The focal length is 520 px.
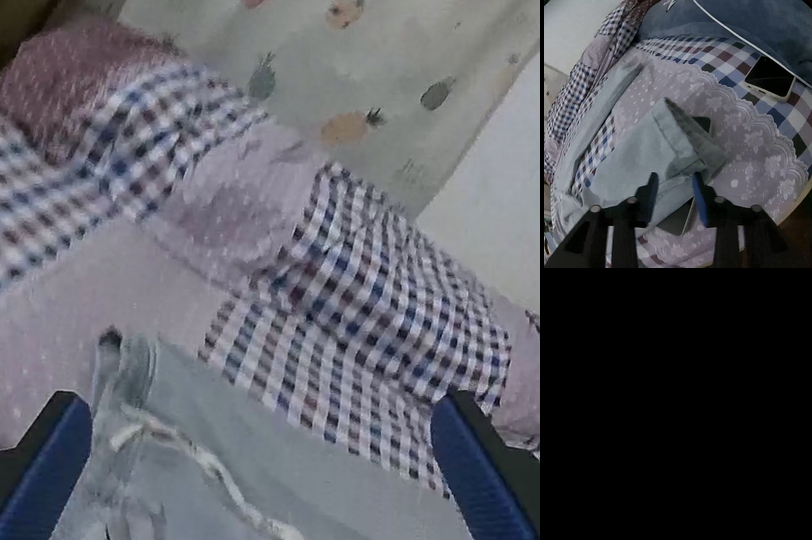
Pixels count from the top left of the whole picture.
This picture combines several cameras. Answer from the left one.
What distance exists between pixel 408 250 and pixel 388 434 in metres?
0.501

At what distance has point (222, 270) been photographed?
96.0 cm

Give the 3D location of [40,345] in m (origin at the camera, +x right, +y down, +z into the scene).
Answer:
(-0.253, 0.085, 0.527)

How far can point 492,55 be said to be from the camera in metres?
1.304

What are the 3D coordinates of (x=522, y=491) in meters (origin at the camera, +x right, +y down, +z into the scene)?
(0.043, 0.038, 0.075)

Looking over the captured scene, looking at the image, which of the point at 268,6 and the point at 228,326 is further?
the point at 268,6

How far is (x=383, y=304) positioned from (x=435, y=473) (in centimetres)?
36.6

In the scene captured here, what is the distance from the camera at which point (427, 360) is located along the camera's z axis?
1086 mm

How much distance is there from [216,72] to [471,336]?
979mm

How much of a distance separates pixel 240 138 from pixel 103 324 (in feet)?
1.919

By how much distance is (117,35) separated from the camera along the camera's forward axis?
1077mm

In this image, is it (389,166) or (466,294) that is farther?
(389,166)

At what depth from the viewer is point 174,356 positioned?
673 millimetres

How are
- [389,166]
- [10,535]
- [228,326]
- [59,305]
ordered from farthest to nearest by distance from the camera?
[389,166] → [228,326] → [59,305] → [10,535]

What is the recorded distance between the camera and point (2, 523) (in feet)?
0.215

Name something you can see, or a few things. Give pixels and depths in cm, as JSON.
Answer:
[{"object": "pale grey trousers", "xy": [267, 527], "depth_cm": 54.0}]

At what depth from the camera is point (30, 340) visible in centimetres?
52.1

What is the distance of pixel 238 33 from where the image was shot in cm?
133.2
